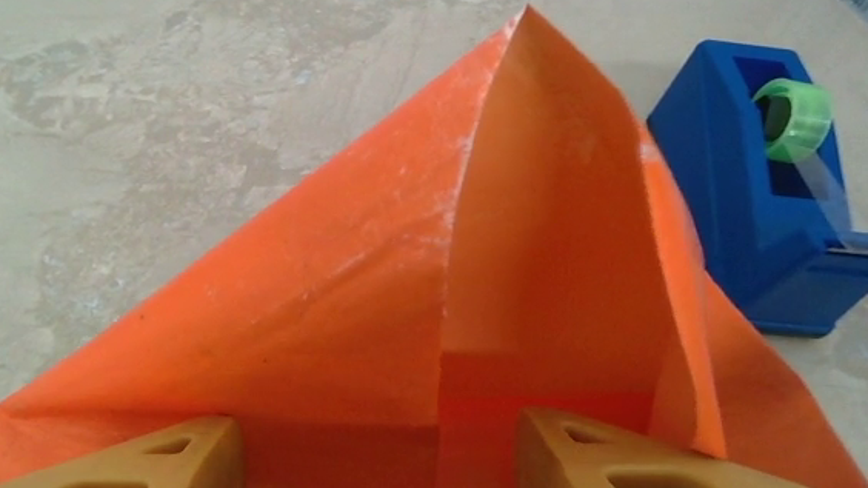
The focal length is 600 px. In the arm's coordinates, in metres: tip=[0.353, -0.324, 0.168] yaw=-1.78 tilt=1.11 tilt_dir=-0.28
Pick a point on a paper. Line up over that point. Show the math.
Paper: pixel (347, 300)
Spot straight below the gripper: (374, 438)
Offset right in the picture ~ -0.006 m
Offset up in the picture ~ 0.011 m
Picture right, in the arm's axes = (cos(yaw), sin(yaw)) = (cos(-1.78), sin(-1.78)) = (-0.208, -0.978)
Picture up, in the arm's axes = (-sin(yaw), cos(yaw)) = (0.978, -0.208)
Move = offset right * picture right + offset up * picture up = -0.006 * (-0.208, -0.978) + 0.011 * (0.978, -0.208) = (0.012, 0.004) m
Target = tip + move = (0.353, -0.324) + (0.012, 0.004) = (0.365, -0.320) m
Distance to move = sqrt(0.012**2 + 0.004**2) = 0.013 m
Lined up before moving (within 0.02 m)? 0.013 < 0.02, so yes
